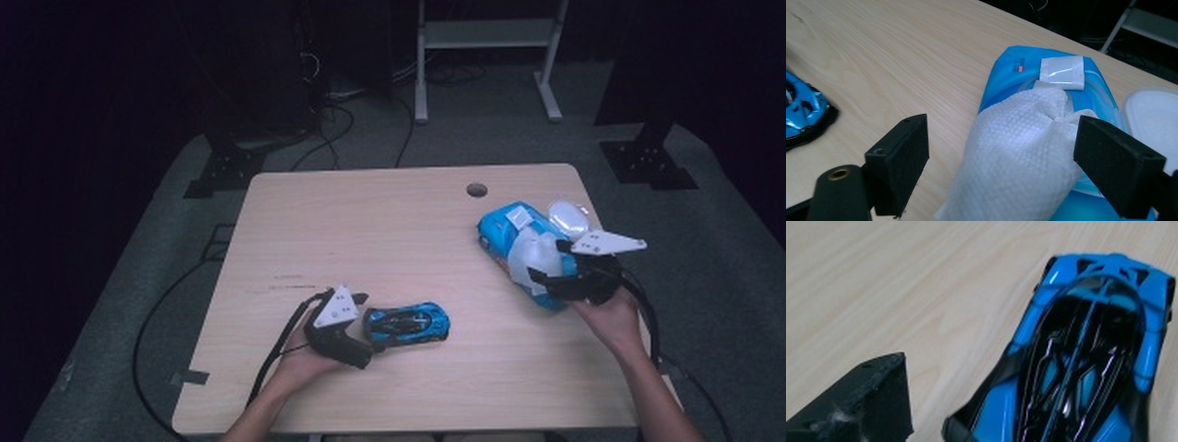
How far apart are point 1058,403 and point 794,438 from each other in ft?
0.268

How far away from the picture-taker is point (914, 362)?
0.604 ft

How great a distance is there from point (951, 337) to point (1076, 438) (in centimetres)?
10.0

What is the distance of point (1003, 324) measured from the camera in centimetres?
19.2

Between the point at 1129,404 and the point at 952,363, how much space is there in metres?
0.093

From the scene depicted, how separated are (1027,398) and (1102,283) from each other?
7.2cm

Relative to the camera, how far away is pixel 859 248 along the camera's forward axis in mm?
269

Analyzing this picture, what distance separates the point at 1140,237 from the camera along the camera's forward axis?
22.6 centimetres

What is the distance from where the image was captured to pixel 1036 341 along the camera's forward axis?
0.138 metres

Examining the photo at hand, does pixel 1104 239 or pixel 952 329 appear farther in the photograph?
pixel 1104 239

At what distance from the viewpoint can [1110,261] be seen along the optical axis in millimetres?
177

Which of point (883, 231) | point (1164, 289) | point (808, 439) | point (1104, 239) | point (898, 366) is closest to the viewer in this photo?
point (808, 439)

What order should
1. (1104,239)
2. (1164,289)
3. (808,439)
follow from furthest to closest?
1. (1104,239)
2. (1164,289)
3. (808,439)

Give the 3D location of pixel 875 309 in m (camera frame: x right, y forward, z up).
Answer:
(-0.064, 0.218, 0.013)

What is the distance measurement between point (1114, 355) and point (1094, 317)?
1.9 cm

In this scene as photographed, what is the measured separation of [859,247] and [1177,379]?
23.4 cm

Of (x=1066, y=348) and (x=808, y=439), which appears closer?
(x=808, y=439)

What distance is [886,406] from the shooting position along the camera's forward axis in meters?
0.083

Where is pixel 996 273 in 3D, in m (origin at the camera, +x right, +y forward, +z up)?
(0.010, 0.223, 0.037)

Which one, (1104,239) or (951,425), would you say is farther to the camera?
(1104,239)

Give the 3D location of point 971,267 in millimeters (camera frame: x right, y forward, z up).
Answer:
(-6, 232, 42)

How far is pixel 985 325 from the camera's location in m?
0.193

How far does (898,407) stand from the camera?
0.089 meters
